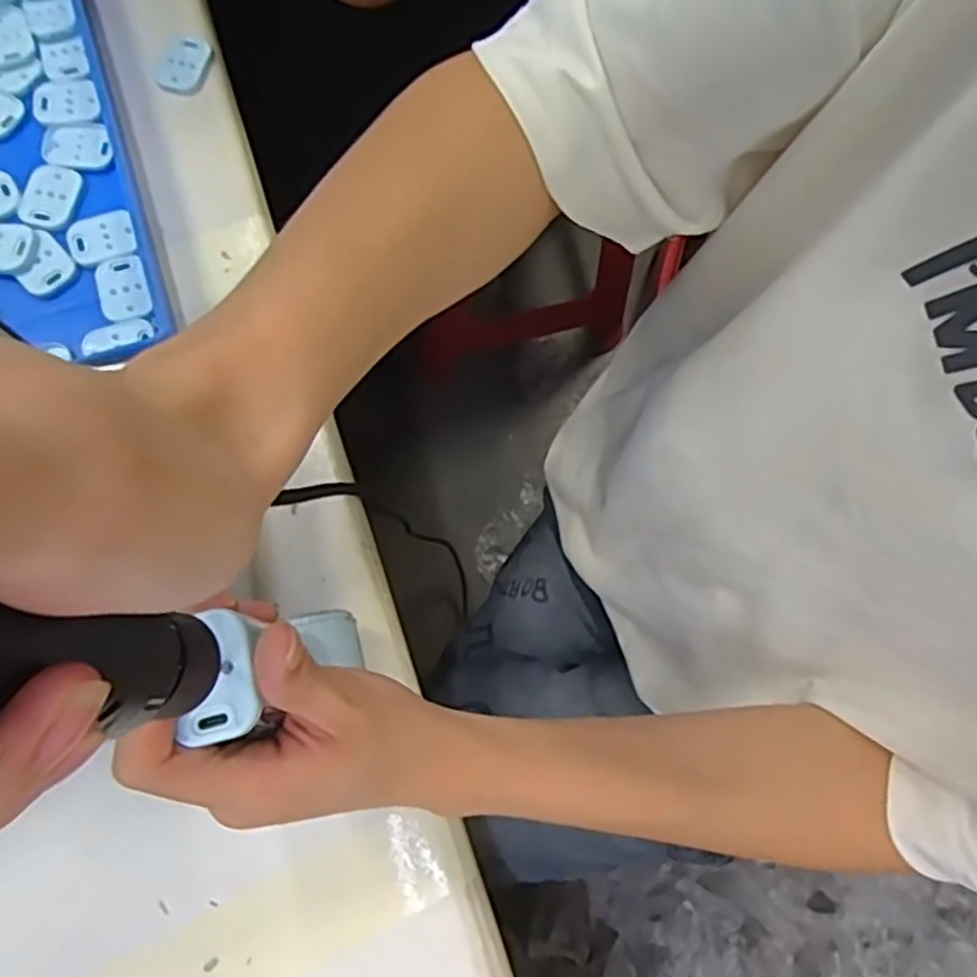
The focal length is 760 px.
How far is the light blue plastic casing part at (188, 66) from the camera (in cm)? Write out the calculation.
Endpoints: (196, 38), (173, 93)
True size: about 3.7 cm
Size in the image = sqrt((196 - 173)^2 + (93 - 38)^2) = 60 px
Distance = focal length * true size / size in the image = 760 * 3.7 / 60 = 46.9 cm
